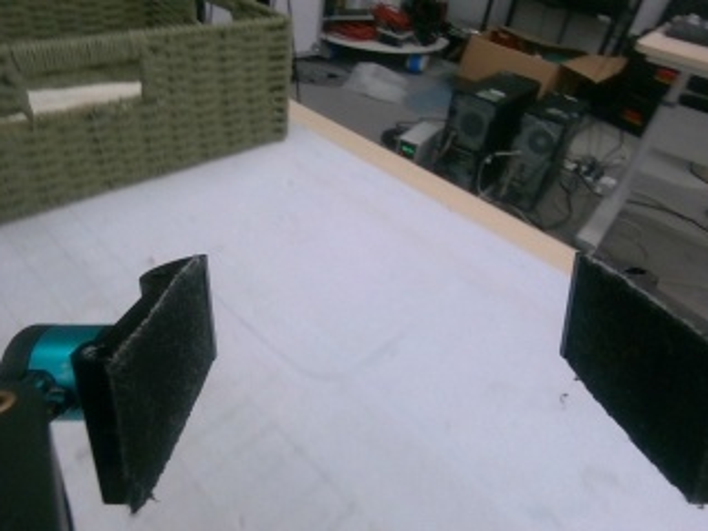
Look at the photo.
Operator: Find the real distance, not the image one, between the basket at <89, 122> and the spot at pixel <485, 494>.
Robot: 36.3 centimeters.
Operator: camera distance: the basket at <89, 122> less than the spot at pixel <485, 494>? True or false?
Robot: False.
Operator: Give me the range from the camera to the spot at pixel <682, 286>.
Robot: 155.9 centimeters.
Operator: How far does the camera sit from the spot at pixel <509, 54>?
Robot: 243.5 centimeters.
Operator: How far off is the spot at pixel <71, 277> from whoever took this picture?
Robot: 31.4 centimeters.
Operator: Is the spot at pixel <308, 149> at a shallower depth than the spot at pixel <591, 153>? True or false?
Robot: True.
